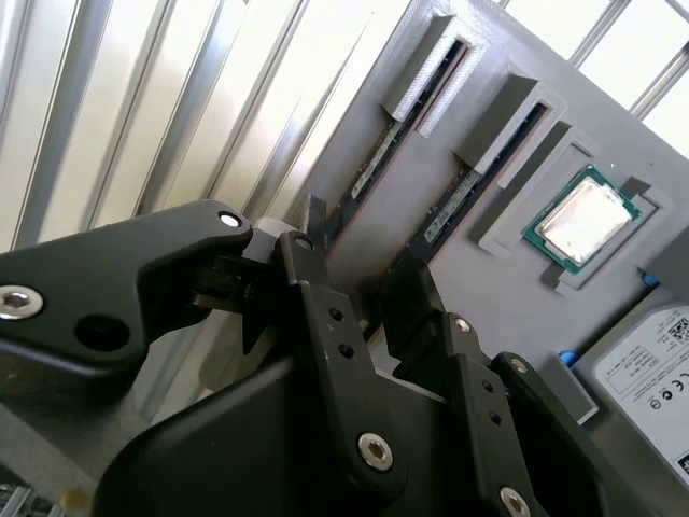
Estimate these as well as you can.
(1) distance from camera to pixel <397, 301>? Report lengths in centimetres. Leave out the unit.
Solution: 15.4
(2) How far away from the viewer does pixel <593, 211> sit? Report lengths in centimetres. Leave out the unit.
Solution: 17.6
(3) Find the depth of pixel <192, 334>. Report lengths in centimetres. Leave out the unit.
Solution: 21.2
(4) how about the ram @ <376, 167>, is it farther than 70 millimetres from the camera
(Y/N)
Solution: Y.
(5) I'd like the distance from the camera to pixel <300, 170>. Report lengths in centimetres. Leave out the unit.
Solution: 17.6
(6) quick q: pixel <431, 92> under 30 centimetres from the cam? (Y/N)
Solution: Y.
